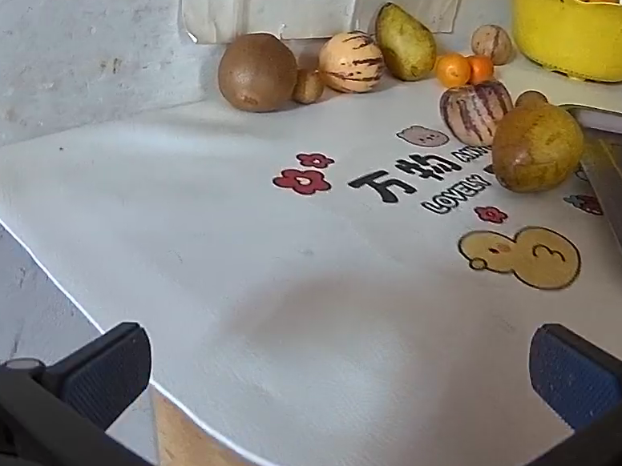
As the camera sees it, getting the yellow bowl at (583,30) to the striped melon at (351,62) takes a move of 25.6 cm to the left, 7.2 cm down and 13.3 cm back.
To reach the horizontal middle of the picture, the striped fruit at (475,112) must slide left.
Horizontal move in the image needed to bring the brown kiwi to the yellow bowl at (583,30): right.
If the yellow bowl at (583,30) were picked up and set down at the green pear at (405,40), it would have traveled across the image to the left.
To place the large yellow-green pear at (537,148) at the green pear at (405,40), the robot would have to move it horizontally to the left in the image.
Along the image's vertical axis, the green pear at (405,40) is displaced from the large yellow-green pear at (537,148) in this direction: up.
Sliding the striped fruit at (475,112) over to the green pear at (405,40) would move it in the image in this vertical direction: up.
